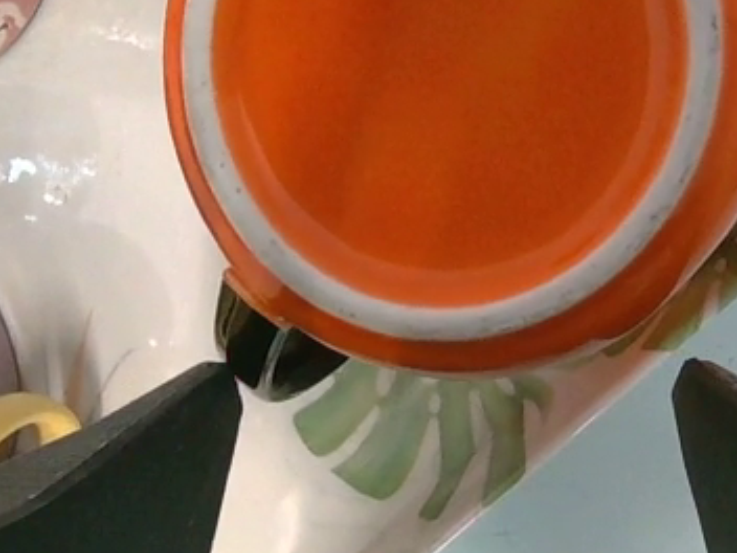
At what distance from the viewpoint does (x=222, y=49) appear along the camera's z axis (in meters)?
0.113

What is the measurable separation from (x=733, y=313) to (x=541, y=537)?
71 mm

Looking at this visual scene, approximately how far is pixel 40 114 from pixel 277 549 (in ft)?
0.438

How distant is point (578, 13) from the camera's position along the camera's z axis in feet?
0.325

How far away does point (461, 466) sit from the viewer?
19.5 cm

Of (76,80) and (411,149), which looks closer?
(411,149)

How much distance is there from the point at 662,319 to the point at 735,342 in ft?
0.069

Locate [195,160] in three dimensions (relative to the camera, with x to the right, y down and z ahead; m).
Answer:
(-0.023, -0.016, 0.114)

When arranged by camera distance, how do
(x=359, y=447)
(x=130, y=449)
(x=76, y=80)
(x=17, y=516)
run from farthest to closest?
(x=76, y=80) → (x=359, y=447) → (x=130, y=449) → (x=17, y=516)

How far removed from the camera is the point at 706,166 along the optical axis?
0.095 meters

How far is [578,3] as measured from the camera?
0.099 m

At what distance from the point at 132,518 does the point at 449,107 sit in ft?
0.217

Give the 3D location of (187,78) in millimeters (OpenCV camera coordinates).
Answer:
(-24, -26, 113)

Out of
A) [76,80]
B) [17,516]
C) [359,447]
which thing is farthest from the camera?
[76,80]

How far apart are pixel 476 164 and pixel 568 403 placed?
0.087m

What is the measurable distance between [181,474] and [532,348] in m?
0.056

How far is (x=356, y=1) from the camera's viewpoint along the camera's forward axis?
0.357 feet

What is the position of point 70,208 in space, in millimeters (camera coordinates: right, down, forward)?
(-80, -18, 233)

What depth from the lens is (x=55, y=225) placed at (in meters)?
0.235

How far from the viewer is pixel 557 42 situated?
100 millimetres

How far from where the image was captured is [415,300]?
107mm

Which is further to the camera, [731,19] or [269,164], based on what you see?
[269,164]

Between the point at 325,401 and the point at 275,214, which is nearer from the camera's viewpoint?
the point at 275,214
